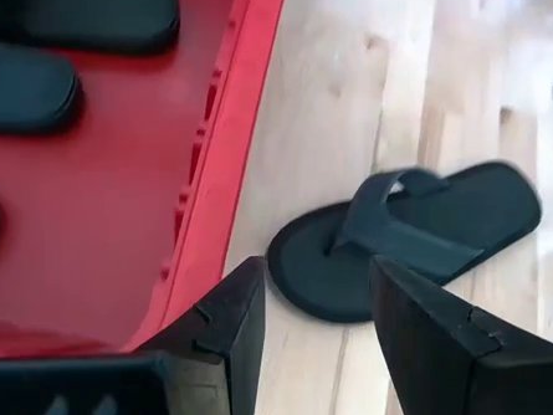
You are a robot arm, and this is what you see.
<question>Would the hand remain short of the matte black slide at (100,10) following a 20 centimeters forward move along its axis? Yes or no?</question>
<answer>yes</answer>
<question>hmm, the matte black slide at (100,10)... left of my hand or right?</question>
<answer>left</answer>
